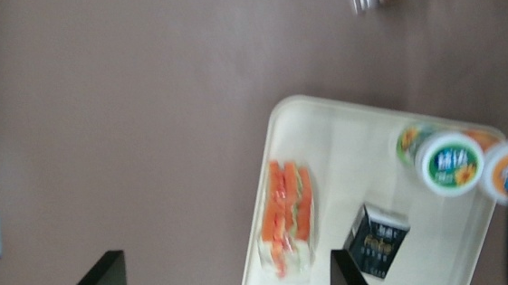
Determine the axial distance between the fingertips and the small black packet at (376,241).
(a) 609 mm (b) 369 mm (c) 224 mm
(c)
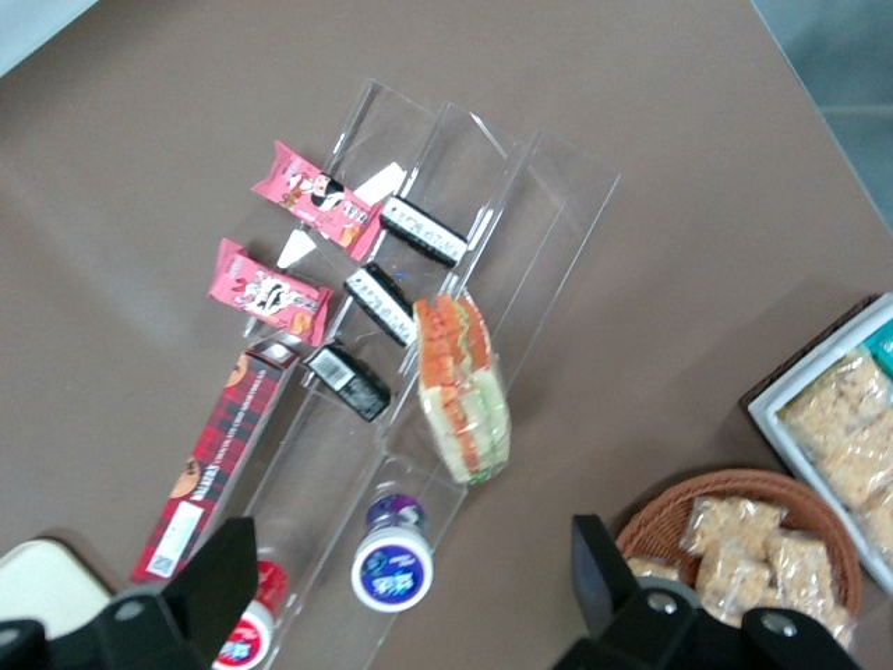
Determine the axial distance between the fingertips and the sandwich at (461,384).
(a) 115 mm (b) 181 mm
(b)
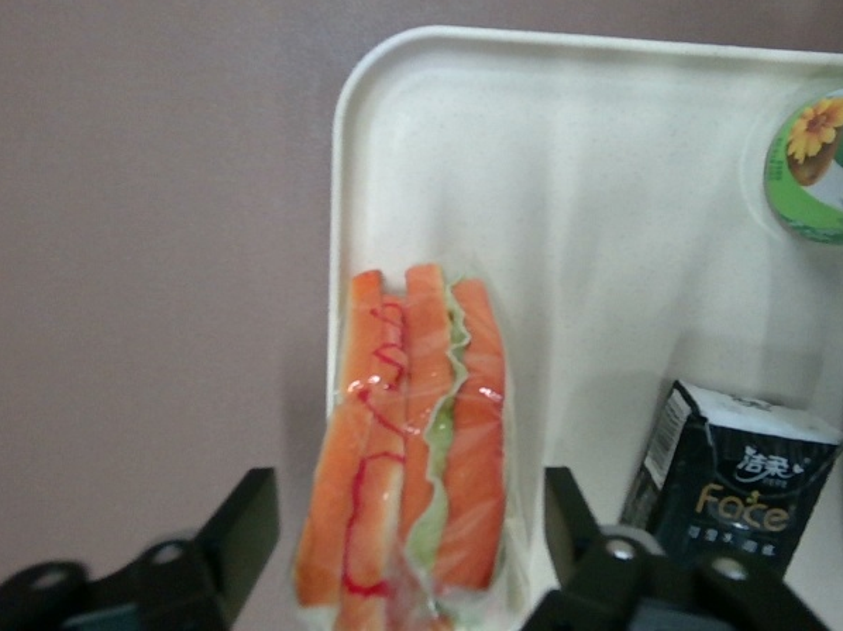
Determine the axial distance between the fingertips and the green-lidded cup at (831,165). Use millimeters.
12 mm
